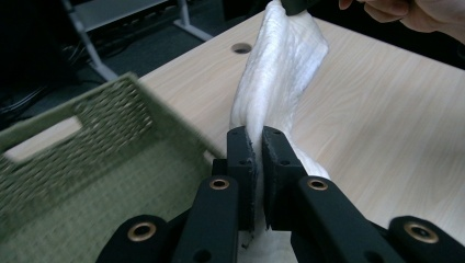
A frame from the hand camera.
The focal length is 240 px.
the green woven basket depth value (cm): 37.1
